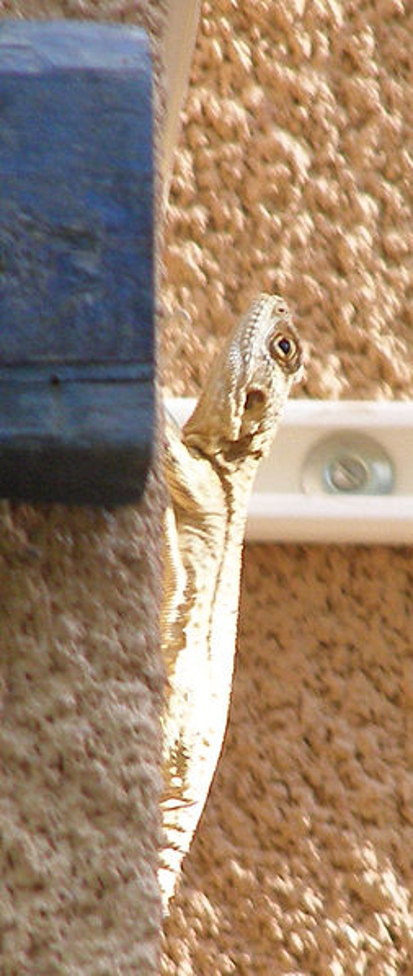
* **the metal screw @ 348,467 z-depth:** 0.59 meters
